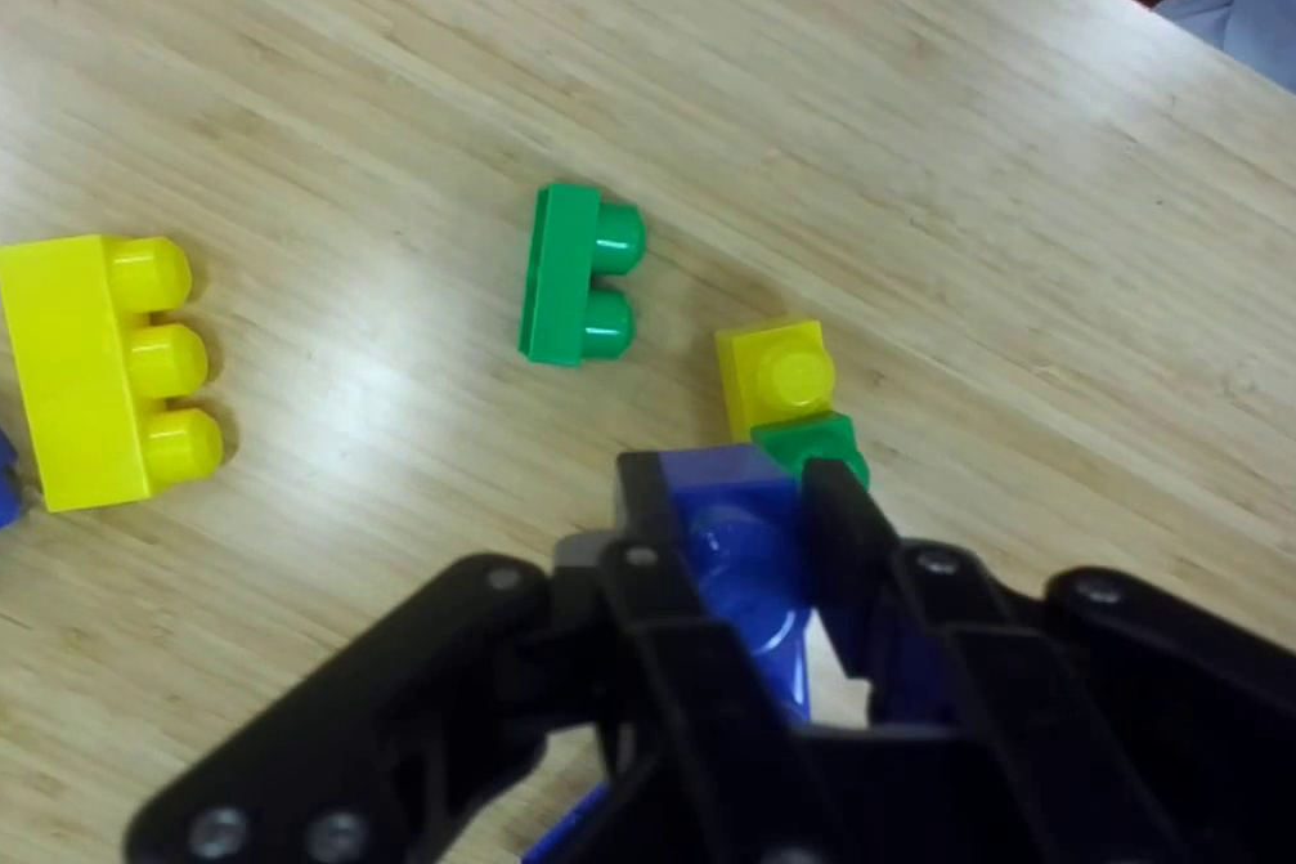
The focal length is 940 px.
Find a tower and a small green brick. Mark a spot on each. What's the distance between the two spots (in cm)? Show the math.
Tower: pixel (770, 374), depth ~ 32.0 cm
Small green brick: pixel (561, 278), depth ~ 33.5 cm
Difference in the image plane ~ 7.9 cm
Depth difference = 33.5 - 32.0 = 1.5 cm
Straight-line distance = sqrt(difference in the image plane**2 + depth difference**2) = sqrt(7.9**2 + 1.5**2) = 8.0 cm
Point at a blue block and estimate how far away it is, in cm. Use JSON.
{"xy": [735, 522], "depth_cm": 16.0}
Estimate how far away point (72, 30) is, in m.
0.346
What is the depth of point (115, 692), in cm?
39.0
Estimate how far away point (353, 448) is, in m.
0.377
